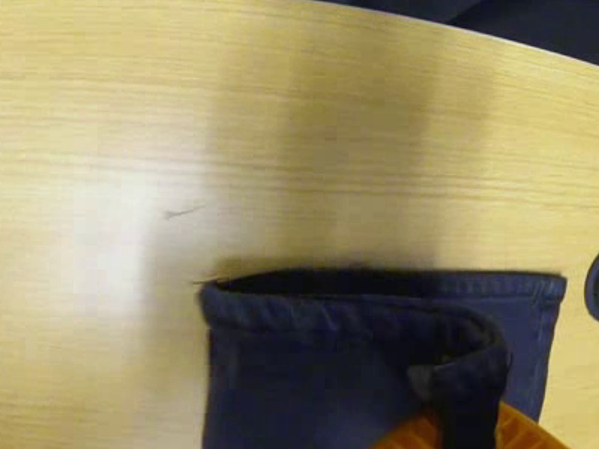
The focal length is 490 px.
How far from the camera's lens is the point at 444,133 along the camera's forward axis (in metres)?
0.218

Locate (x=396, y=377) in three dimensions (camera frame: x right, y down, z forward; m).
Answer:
(0.037, 0.073, 0.190)

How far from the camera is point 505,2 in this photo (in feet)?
1.618

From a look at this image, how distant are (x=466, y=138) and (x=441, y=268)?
0.074m

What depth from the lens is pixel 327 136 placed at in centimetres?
20.9

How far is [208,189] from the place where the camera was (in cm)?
20.2

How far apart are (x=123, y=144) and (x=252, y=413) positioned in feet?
0.450

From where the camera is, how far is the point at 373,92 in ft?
0.688

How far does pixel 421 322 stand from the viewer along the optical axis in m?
0.185

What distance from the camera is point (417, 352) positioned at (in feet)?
0.614

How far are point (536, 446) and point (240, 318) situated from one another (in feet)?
0.406

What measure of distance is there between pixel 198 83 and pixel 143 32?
0.127ft

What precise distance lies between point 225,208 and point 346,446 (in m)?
0.127

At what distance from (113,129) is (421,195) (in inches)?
5.70

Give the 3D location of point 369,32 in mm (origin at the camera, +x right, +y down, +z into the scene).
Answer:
(27, -101, 207)

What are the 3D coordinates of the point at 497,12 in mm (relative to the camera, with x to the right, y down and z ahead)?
(230, -310, 516)

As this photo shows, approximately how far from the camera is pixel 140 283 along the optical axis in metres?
0.201

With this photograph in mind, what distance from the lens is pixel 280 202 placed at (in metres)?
0.208
